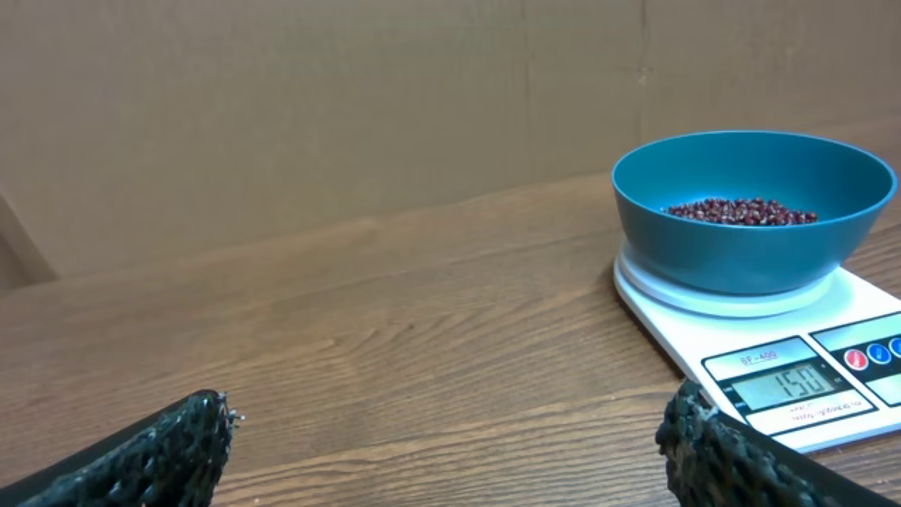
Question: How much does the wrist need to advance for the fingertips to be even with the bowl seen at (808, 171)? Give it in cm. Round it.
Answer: Approximately 27 centimetres.

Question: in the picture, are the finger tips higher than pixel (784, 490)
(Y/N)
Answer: Y.

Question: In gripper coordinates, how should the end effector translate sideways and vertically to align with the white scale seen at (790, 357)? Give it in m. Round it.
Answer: You'd move 0.21 metres right and 0.11 metres down.

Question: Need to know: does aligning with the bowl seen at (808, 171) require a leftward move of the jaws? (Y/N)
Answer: N

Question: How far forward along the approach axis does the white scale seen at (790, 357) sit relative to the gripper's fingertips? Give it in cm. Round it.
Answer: The white scale seen at (790, 357): 15 centimetres.

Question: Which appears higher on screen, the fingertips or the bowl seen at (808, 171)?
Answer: The bowl seen at (808, 171) is higher in the 2D image.

